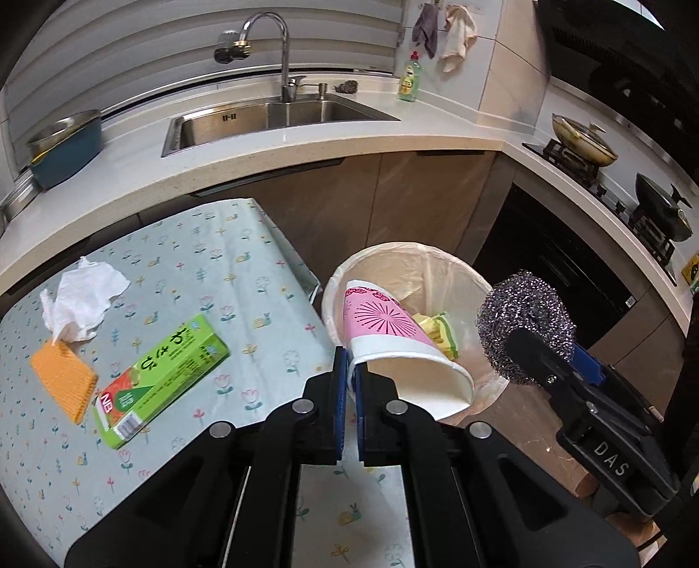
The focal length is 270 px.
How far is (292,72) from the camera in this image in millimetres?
761

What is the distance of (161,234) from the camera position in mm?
333

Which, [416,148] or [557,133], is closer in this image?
[416,148]

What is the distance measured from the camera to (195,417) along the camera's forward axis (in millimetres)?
184

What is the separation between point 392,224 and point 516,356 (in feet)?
2.149

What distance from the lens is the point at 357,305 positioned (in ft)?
0.507

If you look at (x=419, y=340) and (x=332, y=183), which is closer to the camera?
(x=419, y=340)

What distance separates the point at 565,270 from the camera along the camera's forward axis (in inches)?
26.84

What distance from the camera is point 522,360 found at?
11.8 cm

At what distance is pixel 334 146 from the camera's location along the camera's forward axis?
45.5 cm

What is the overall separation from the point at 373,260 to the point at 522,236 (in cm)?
73.0

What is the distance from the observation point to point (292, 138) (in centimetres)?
43.4

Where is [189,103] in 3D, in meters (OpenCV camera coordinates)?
(-0.529, -0.595, 0.619)

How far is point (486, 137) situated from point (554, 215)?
329 mm

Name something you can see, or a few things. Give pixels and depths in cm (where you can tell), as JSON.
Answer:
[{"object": "lined trash bin", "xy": [420, 254], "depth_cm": 38.9}, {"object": "green box", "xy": [161, 376], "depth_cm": 17.8}, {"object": "sink", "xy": [271, 118], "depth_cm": 75.2}, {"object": "scourer", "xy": [524, 324], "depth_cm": 13.0}, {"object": "orange cloth", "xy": [63, 379]}, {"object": "crumpled tissue", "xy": [83, 301]}]

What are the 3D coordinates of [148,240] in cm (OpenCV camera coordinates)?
(-30.8, -6.6, 32.3)

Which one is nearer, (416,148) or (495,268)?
(416,148)

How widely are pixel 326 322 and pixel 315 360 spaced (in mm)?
54
